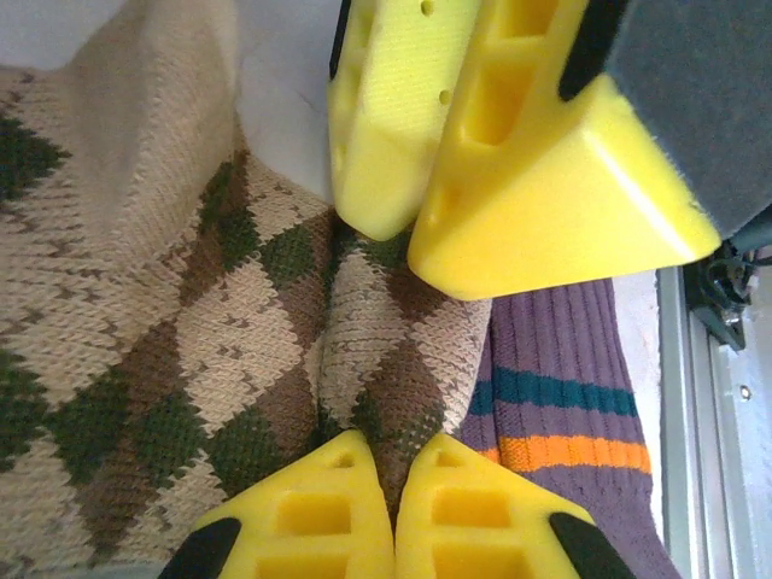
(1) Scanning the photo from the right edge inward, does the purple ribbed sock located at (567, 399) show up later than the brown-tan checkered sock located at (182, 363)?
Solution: No.
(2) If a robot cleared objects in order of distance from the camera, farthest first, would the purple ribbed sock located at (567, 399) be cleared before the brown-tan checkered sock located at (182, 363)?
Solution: Yes.
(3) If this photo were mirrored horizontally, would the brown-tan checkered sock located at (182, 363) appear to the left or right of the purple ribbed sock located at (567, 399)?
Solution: Right.
